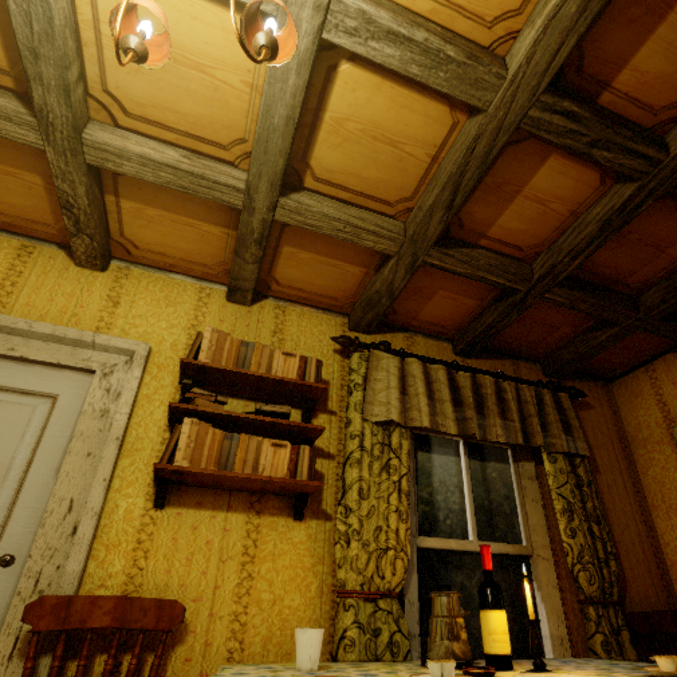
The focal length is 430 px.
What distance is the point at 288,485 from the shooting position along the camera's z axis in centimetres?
209

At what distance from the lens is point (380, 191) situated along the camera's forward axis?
2.23m

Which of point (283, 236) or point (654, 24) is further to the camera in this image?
point (283, 236)

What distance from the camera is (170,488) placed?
2123 mm

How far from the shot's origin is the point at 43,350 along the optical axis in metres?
2.30

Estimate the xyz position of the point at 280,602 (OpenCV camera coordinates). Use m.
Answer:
(-0.28, 1.29, 1.99)

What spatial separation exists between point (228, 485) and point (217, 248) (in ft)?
4.47

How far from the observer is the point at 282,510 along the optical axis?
2.23 meters

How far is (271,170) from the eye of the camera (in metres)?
2.03

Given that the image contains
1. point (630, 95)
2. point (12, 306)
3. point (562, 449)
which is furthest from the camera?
point (562, 449)

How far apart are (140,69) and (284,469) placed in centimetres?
181

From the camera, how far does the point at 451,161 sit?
1.98 meters

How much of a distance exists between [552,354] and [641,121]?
1908 millimetres

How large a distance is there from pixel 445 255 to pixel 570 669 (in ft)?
6.64

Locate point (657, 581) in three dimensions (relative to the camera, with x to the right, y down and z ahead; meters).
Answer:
(2.22, 1.69, 2.73)

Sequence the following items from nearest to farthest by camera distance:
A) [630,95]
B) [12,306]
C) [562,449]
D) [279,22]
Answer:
[279,22] < [630,95] < [12,306] < [562,449]

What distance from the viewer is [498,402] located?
2848mm

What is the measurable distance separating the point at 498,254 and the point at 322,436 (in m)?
1.50

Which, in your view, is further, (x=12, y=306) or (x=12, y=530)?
(x=12, y=306)

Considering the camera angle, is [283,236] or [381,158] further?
[283,236]

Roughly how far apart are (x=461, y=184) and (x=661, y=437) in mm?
2640

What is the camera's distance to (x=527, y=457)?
2.91 m

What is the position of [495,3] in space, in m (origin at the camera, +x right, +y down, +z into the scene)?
(0.55, -1.16, 1.58)
